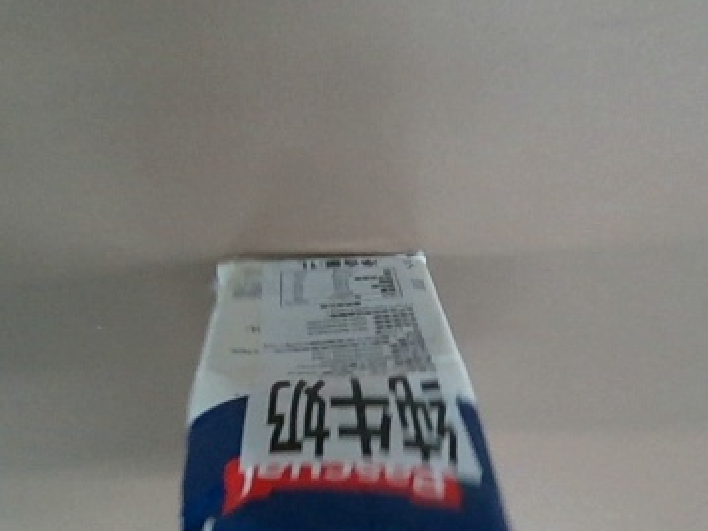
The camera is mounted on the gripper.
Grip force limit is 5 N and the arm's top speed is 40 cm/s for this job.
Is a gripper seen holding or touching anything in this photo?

No gripper is visible.

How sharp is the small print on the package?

The small print is blurry and too unclear to read properly.

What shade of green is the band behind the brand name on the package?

It's red, not green.

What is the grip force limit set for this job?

The grip force limit is 5 N.

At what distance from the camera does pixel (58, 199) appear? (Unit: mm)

Around 262 millimetres.

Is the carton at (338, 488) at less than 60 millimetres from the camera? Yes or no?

No.

